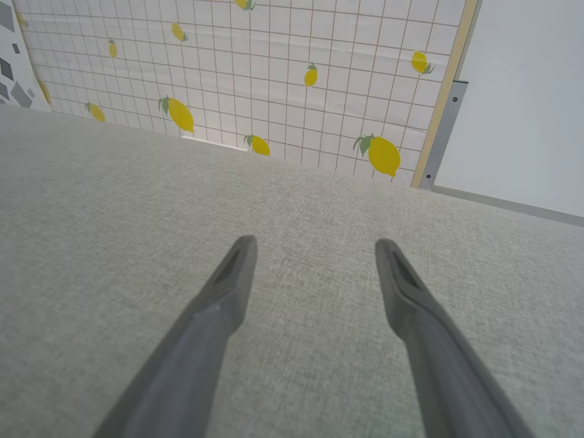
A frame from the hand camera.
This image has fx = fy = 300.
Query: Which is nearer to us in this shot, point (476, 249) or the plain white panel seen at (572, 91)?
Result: Point (476, 249)
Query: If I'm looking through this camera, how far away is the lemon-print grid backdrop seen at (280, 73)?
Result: Approximately 71.1 cm
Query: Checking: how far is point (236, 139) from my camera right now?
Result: Approximately 85.4 cm
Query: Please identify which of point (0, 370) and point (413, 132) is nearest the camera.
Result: Point (0, 370)
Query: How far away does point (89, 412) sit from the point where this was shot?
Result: Approximately 9.6 cm
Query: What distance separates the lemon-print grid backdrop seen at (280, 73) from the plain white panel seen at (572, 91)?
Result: Approximately 66.8 cm
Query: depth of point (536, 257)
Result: Approximately 18.1 cm
